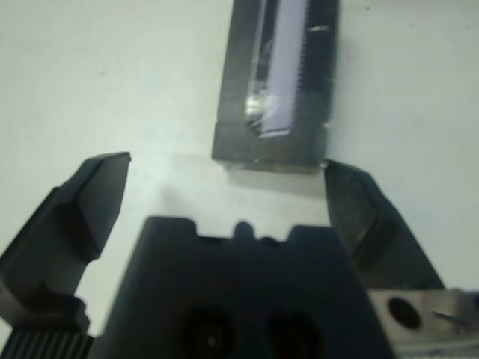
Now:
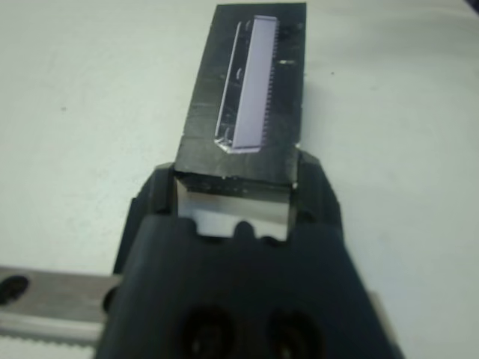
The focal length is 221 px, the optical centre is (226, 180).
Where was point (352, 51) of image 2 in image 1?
out of view
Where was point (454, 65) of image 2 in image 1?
out of view
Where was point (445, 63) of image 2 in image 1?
out of view
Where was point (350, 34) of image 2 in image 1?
out of view
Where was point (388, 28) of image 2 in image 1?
out of view
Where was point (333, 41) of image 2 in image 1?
out of view
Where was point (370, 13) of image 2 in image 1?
out of view
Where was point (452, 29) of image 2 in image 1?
out of view
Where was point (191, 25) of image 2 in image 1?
out of view
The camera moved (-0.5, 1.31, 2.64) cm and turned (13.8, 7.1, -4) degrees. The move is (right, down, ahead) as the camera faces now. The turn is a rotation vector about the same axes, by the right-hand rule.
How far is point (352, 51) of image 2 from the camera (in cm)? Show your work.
Same point in image 1: out of view, so can't triangulate
Depth by eye ≈ 20.3 cm
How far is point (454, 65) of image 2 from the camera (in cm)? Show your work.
Same point in image 1: out of view, so can't triangulate
Depth by eye ≈ 18.4 cm
